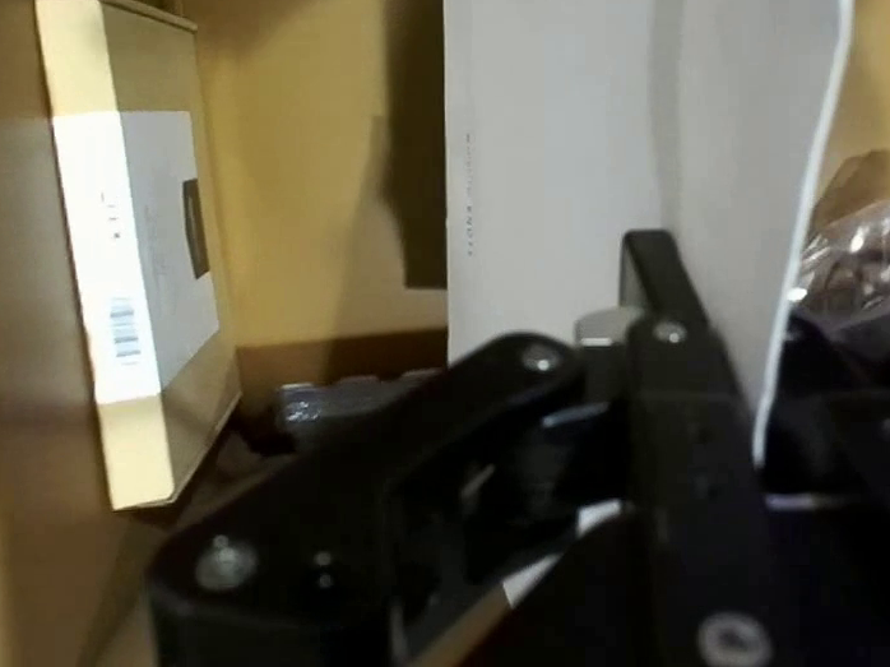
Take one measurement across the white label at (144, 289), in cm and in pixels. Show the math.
Physical span ≈ 12.1 cm
Edges: (120, 114), (159, 391)
Apparent span = sqrt((159 - 120)^2 + (391 - 114)^2) = 280 px
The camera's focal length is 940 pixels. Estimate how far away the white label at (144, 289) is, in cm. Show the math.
Distance = focal length * physical span / apparent span = 940 * 12.1 / 280 = 40.6 cm
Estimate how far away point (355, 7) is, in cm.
55.4
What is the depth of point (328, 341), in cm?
56.1
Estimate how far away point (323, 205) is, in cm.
55.7
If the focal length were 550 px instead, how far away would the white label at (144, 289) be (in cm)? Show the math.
Distance = focal length * physical span / apparent span = 550 * 12.1 / 280 = 23.8 cm
